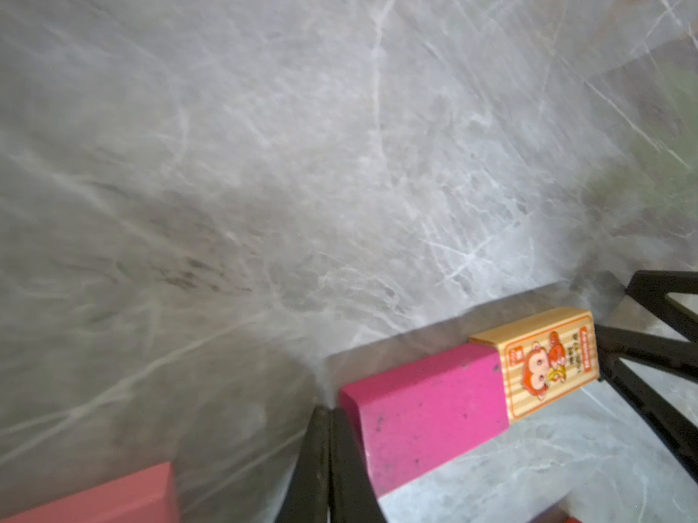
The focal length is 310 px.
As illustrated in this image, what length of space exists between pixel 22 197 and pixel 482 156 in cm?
16.0

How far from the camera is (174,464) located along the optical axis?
0.271 ft

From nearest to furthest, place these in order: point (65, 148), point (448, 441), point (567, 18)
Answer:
point (65, 148) < point (448, 441) < point (567, 18)

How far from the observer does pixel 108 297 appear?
7.7cm

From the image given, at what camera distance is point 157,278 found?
0.08 m

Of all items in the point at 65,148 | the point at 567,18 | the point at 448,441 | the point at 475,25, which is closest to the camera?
the point at 65,148

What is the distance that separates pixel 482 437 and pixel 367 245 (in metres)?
0.08

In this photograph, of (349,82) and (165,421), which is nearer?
(165,421)

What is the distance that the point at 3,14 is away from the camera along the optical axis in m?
0.07

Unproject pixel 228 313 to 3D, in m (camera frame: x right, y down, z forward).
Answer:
(-0.037, 0.015, 0.090)

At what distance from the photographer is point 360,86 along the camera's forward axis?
0.11 meters

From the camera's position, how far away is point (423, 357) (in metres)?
0.12

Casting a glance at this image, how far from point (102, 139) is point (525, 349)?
156mm

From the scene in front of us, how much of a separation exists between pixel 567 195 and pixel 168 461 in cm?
20.2

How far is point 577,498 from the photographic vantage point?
159mm

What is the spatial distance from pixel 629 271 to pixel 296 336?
0.20 meters

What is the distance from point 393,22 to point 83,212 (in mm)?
126

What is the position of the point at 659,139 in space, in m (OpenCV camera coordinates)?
(0.202, -0.075, 0.213)

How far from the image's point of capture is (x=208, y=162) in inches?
3.52

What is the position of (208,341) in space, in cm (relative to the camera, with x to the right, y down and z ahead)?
(-4.1, 2.2, 8.8)

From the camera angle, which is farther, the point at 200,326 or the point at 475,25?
the point at 475,25

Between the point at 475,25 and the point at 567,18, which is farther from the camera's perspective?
the point at 567,18

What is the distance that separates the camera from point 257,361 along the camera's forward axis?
0.308 feet
